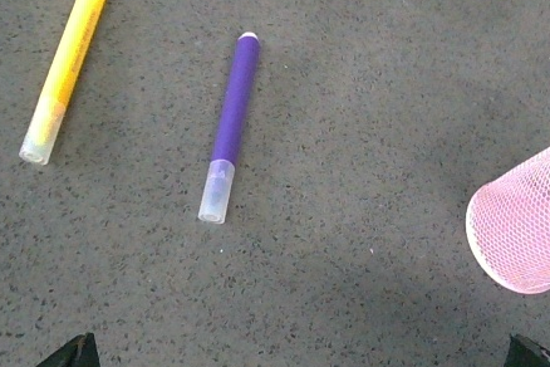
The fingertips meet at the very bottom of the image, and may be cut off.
Input: aligned with the purple pen at (245, 59) within 0.82 cm?
Output: No
Input: How far does the TCP still need to travel forward to reach the level of the purple pen at (245, 59), in centimetres?
Output: 26.1 cm
